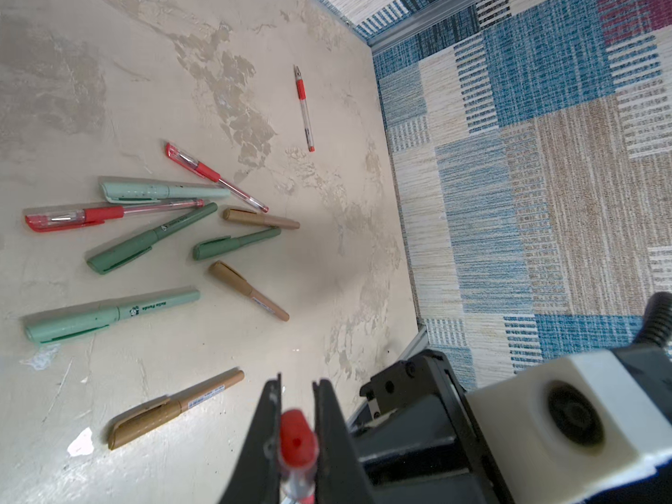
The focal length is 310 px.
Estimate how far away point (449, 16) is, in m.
0.763
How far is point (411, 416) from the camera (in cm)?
14.8
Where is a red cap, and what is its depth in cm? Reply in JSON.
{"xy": [296, 435], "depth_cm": 6.8}
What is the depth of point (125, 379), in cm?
26.6
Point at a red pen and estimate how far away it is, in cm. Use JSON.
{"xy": [181, 157], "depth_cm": 33.2}
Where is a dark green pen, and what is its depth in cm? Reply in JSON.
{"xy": [134, 247], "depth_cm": 27.7}
